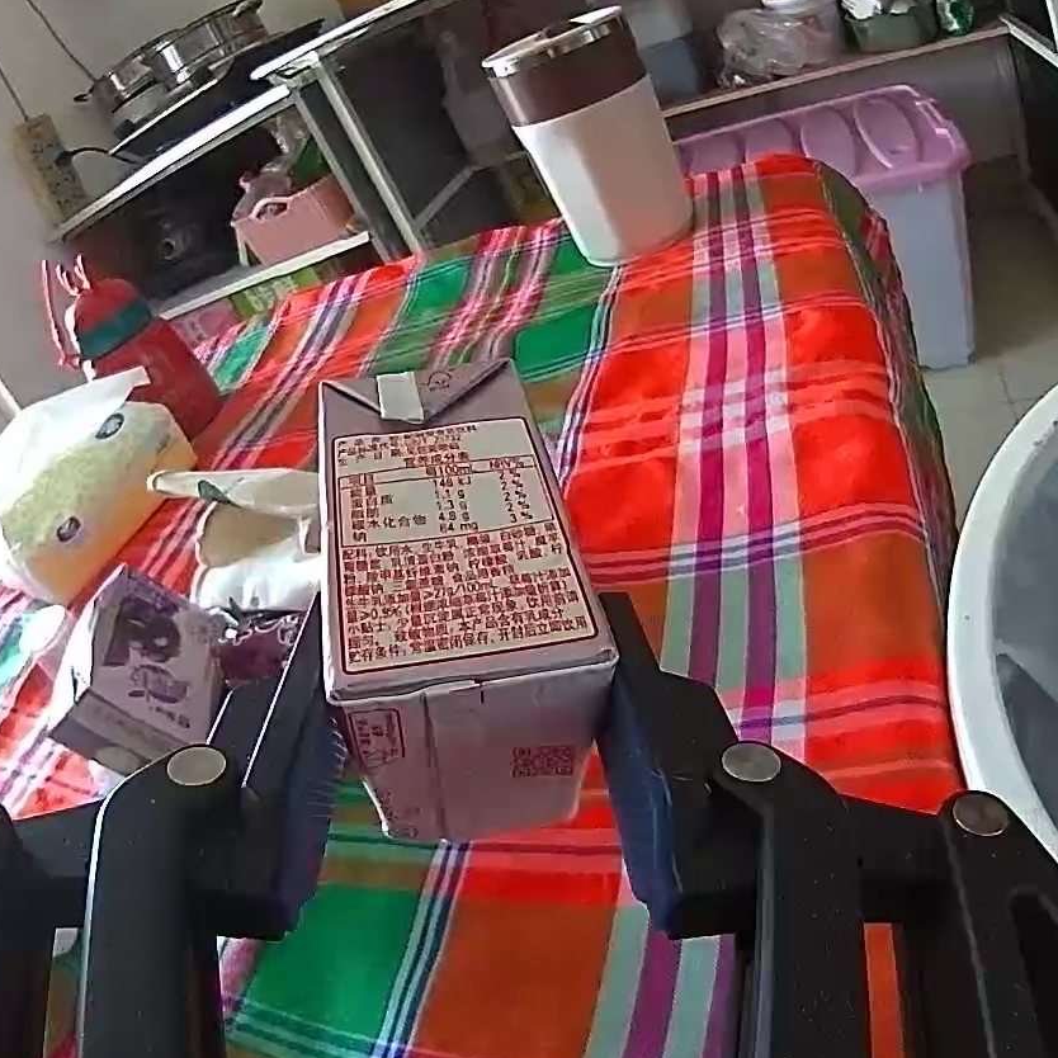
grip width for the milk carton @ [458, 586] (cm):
3.7
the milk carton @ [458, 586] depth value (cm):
10.6
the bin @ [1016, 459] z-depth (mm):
191
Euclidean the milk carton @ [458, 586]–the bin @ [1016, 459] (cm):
18.7
